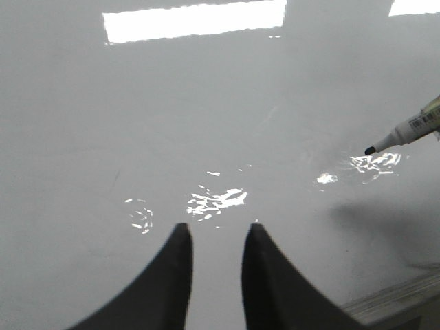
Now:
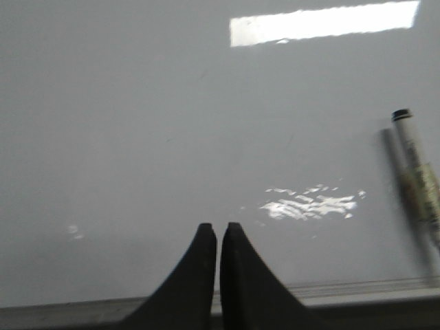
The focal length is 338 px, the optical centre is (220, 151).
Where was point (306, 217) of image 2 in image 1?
hidden
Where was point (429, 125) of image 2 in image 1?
[269, 146]
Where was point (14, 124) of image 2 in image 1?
out of view
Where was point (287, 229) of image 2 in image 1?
hidden
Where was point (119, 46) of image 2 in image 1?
out of view
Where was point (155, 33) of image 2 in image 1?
out of view
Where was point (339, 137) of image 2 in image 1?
[172, 171]
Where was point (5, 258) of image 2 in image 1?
out of view
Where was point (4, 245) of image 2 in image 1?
out of view
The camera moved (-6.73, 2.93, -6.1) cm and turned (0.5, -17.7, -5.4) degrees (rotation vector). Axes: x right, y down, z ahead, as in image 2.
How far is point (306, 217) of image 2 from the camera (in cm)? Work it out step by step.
Same point in image 1: hidden, so can't triangulate
Depth by eye ≈ 29.3 cm
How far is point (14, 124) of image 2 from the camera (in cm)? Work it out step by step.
Same point in image 1: out of view, so can't triangulate
Depth by eye ≈ 31.6 cm
